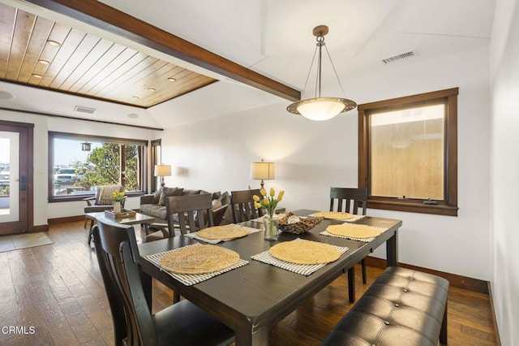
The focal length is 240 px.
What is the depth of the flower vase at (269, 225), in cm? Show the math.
Endpoints: (268, 214), (270, 240)
Real size ~ 18.3 cm
Size in pixels = sqrt((270 - 268)**2 + (240 - 214)**2) = 26 px
Distance from the camera = focal length * real size / size in pixels = 240 * 18.3 / 26 = 168.9 cm
